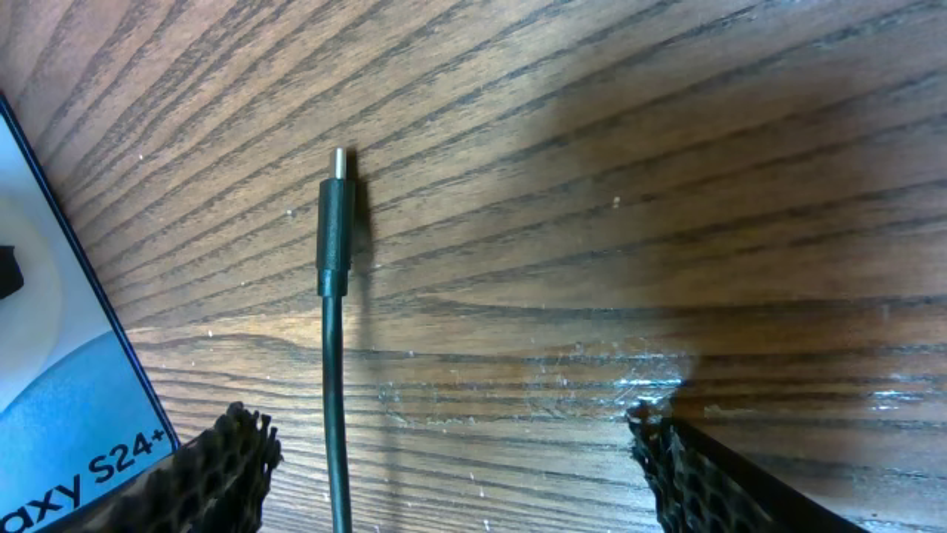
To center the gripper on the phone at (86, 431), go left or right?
left
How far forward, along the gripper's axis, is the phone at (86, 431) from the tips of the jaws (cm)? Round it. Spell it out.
six centimetres
